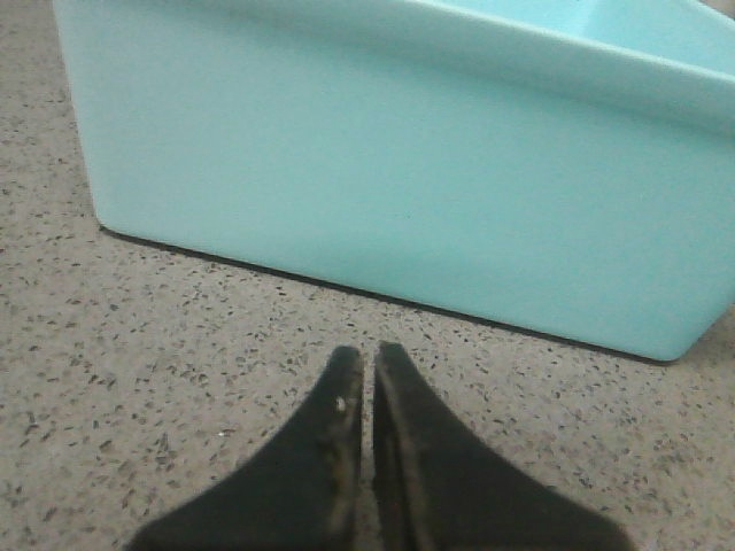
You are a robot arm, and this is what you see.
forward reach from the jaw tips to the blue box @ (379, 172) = 7 cm
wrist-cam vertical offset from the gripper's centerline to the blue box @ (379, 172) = Up: 3 cm
